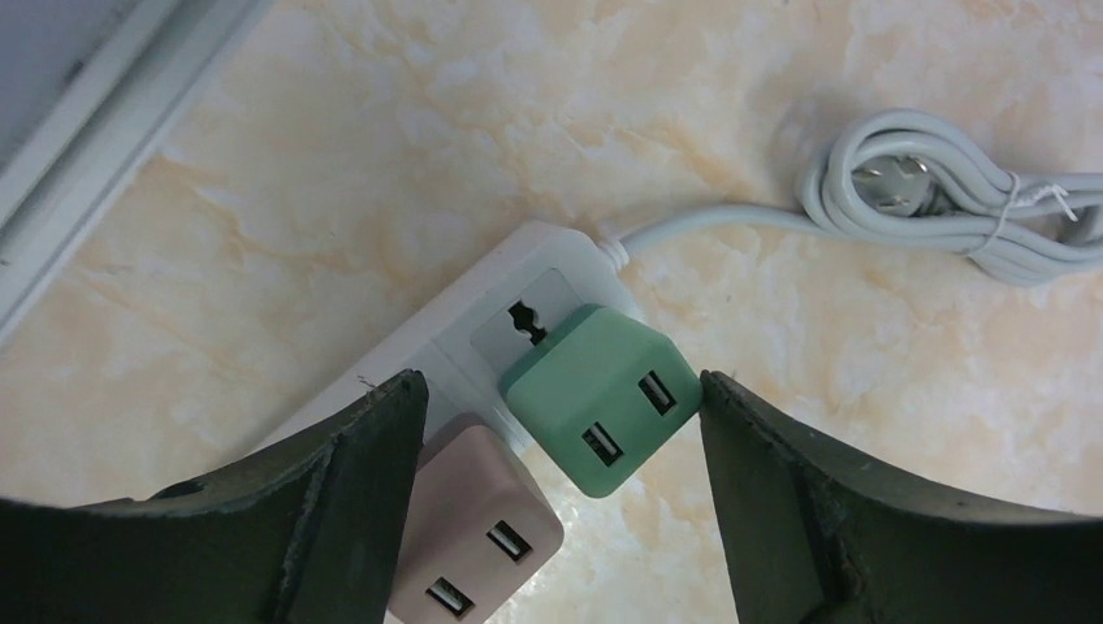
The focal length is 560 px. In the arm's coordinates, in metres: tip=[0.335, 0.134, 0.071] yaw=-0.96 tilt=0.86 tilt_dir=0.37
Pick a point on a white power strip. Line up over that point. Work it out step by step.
White power strip: at (436, 332)
Going straight down, the gripper lands at: (560, 384)
Offset right in the picture ≈ -0.032 m
Offset up in the picture ≈ 0.014 m
Picture right, in the arm's axes = (cos(yaw), sin(yaw)) = (cos(-0.96), sin(-0.96)) = (0.574, -0.819)
Picture up, in the arm's axes = (-sin(yaw), cos(yaw)) = (0.819, 0.574)
Move = offset right · picture right + offset up · picture up = -0.032 · (0.574, -0.819) + 0.014 · (0.819, 0.574) = (-0.007, 0.034) m
New position = tip + move = (0.335, 0.134) + (-0.007, 0.034) = (0.328, 0.168) m
Length of the move = √((-0.007)² + 0.034²) = 0.035 m
Lined up already (within 0.02 m)? 0.035 ≥ 0.02, so no
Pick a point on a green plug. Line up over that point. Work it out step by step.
Green plug: at (600, 395)
Going straight down, the gripper lands at: (560, 384)
Offset right in the picture ≈ 0.003 m
Offset up in the picture ≈ 0.001 m
Picture right, in the arm's axes = (cos(yaw), sin(yaw)) = (cos(-0.96), sin(-0.96)) = (0.574, -0.819)
Picture up, in the arm's axes = (-sin(yaw), cos(yaw)) = (0.819, 0.574)
Move = offset right · picture right + offset up · picture up = 0.003 · (0.574, -0.819) + 0.001 · (0.819, 0.574) = (0.003, -0.002) m
New position = tip + move = (0.335, 0.134) + (0.003, -0.002) = (0.338, 0.132) m
Length of the move = √(0.003² + (-0.002)²) = 0.004 m
Lined up already (within 0.02 m)? 0.004 < 0.02, so yes
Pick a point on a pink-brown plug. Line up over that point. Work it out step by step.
Pink-brown plug: at (474, 546)
Going straight down, the gripper lands at: (560, 384)
Offset right in the picture ≈ -0.025 m
Offset up in the picture ≈ -0.032 m
Picture right, in the arm's axes = (cos(yaw), sin(yaw)) = (cos(-0.96), sin(-0.96)) = (0.574, -0.819)
Picture up, in the arm's axes = (-sin(yaw), cos(yaw)) = (0.819, 0.574)
Move = offset right · picture right + offset up · picture up = -0.025 · (0.574, -0.819) + (-0.032) · (0.819, 0.574) = (-0.041, 0.002) m
New position = tip + move = (0.335, 0.134) + (-0.041, 0.002) = (0.294, 0.136) m
Length of the move = √((-0.041)² + 0.002²) = 0.041 m
Lined up already (within 0.02 m)? 0.041 ≥ 0.02, so no
